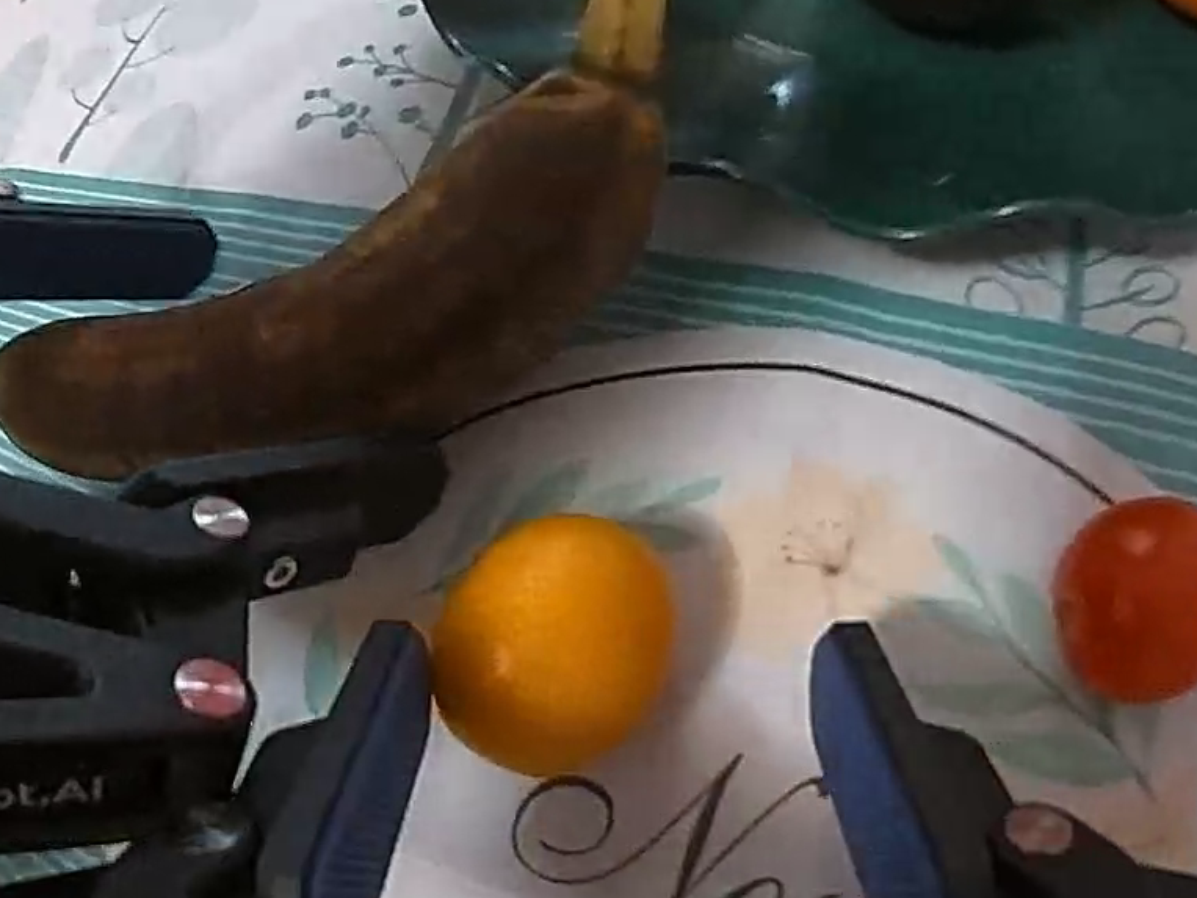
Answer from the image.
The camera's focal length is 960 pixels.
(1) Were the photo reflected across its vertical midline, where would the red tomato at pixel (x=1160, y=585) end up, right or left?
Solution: left
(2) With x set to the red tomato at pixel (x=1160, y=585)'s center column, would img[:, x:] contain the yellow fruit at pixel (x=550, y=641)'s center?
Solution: no
